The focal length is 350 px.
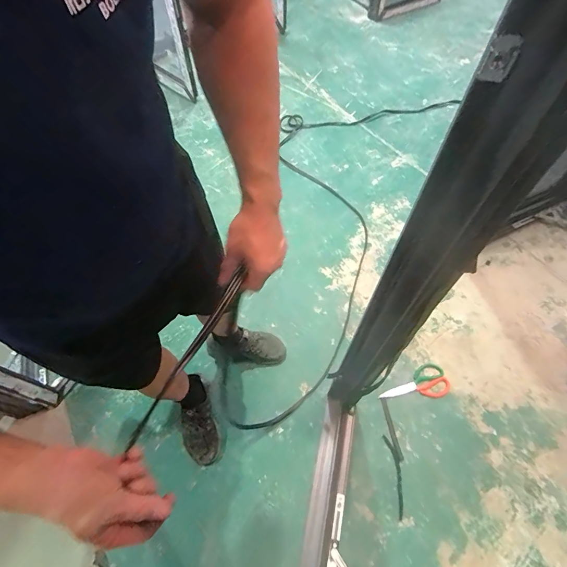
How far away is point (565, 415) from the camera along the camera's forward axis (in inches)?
44.11

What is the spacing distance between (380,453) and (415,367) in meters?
0.32

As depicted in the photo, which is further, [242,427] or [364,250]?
[364,250]

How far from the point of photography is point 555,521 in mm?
957

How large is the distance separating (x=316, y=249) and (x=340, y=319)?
13.56 inches

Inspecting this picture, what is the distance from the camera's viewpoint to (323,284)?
1.40 meters

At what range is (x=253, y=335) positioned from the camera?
1.19m

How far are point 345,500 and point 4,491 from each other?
934mm

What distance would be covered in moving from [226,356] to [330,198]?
87.9 cm

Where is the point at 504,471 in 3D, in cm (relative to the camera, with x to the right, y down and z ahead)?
(65.5, 55.8, 103.3)

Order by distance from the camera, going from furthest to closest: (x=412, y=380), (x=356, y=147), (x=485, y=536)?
(x=356, y=147)
(x=412, y=380)
(x=485, y=536)

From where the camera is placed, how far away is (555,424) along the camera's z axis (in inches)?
43.71

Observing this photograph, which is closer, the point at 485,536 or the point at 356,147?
the point at 485,536

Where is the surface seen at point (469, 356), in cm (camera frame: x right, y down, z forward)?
(65.3, 25.7, 122.2)

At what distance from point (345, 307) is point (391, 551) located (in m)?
0.74

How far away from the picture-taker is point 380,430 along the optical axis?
1102 millimetres

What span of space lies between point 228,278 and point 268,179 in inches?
6.17

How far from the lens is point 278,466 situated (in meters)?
1.06

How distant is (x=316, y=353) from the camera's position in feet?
4.08

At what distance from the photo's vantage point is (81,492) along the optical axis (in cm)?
34.2

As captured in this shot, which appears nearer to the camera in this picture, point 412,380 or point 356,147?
point 412,380

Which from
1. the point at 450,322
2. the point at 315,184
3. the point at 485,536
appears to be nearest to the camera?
the point at 485,536

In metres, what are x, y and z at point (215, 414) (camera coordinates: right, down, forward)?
(-0.218, 0.419, 1.118)
